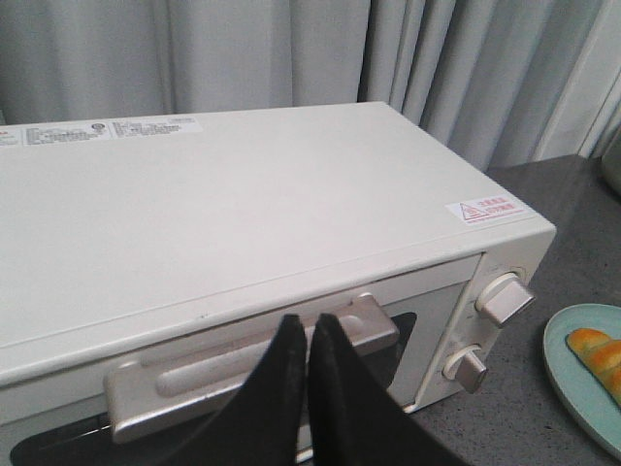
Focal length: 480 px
<question>How far above or below the gripper's pointing line is the plate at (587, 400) in the wrist camera image, in millimeters?</question>
<answer>Down by 237 mm</answer>
<question>How far above or below the gripper's pointing line is the bread in the wrist camera image, in millimeters?</question>
<answer>Down by 211 mm</answer>
<question>What's the along-axis gap between the gripper tips and the plate, in millimeters?</question>
<answer>246 mm</answer>
<question>State the lateral offset of the plate with respect to the gripper tips. Measure in millimeters.</question>
<answer>Right by 251 mm</answer>
<question>Please tell me the depth of the bread as seen from the camera. Measure in millimeters.</question>
<answer>457 mm</answer>
